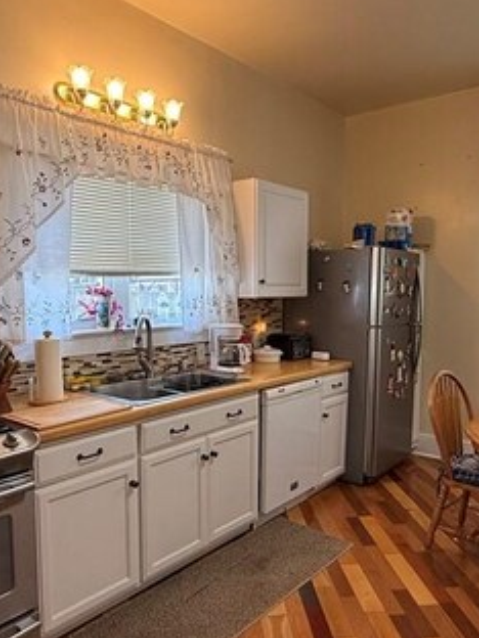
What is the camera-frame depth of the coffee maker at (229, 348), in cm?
317.0
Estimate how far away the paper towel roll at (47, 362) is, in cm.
224.8
